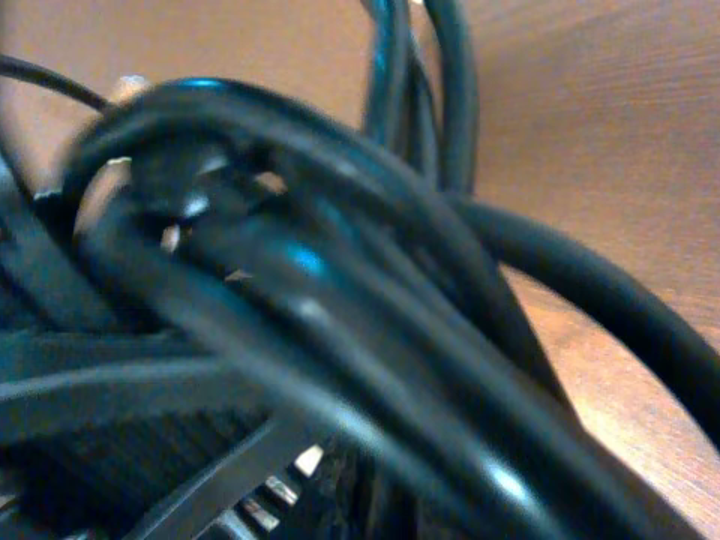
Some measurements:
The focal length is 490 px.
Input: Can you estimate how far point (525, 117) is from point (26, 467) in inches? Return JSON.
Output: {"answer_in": 20.2}
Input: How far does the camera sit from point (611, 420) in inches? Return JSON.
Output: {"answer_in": 12.0}
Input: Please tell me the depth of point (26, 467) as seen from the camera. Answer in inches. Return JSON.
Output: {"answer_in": 3.4}
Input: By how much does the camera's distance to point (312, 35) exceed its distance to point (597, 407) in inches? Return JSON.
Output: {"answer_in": 19.1}
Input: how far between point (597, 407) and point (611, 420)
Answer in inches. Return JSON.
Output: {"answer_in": 0.5}
